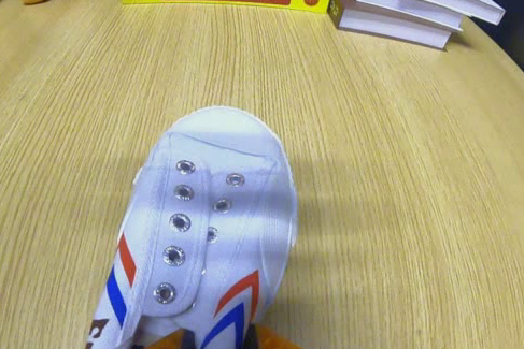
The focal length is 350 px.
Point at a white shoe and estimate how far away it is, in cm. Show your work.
Position in the image: (198, 240)
Edge pixels: (115, 251), (273, 300)
Span in the image = sqrt((273 - 115)**2 + (300 - 251)**2) = 165 px
Real span ~ 7.0 cm
Distance from the camera = focal length * real span / span in the image = 350 * 7.0 / 165 = 14.8 cm
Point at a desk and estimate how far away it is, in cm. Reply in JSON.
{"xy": [435, 197], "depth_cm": 21.1}
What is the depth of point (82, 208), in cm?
20.0
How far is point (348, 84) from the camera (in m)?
0.278
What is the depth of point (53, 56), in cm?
30.2
